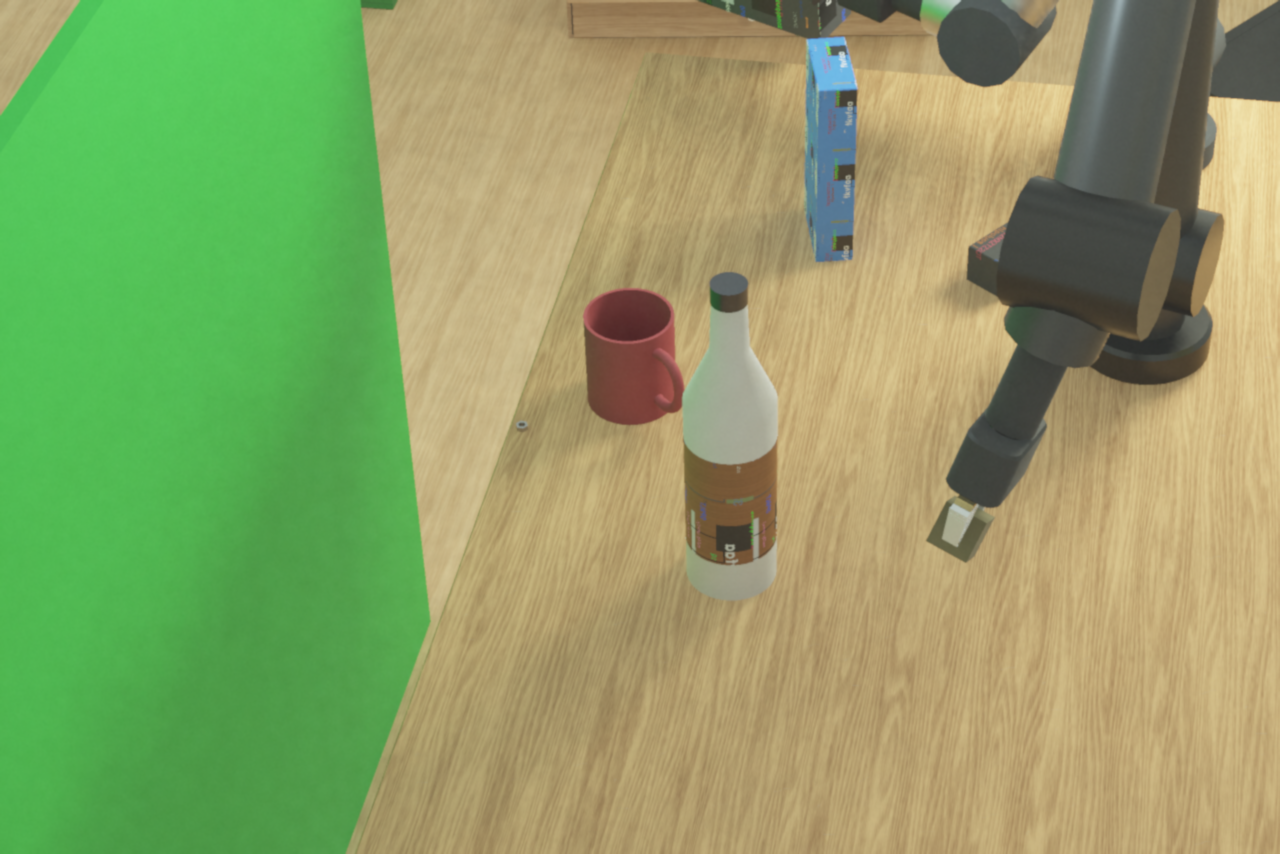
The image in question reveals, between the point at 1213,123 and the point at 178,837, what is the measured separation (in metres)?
1.255

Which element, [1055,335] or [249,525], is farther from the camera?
[249,525]

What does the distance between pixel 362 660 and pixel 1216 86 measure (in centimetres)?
132.2

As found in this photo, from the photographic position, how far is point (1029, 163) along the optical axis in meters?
2.627

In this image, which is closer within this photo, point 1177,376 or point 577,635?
point 577,635

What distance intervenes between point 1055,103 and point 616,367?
0.684 metres

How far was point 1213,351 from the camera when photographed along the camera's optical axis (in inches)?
93.93

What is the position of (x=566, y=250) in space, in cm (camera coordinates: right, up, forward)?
(-11.7, 28.0, 410.7)

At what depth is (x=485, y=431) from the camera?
12.371 feet

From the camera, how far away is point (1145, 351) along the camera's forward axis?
2.333m

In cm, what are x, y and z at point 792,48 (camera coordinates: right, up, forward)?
(26.8, 66.6, 454.7)

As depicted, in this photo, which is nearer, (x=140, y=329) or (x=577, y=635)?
(x=577, y=635)

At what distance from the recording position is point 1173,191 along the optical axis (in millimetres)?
2230

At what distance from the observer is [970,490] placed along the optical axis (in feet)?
6.192

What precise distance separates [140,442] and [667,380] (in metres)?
0.477

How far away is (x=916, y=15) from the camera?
2606mm

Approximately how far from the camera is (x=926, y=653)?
209.8 centimetres

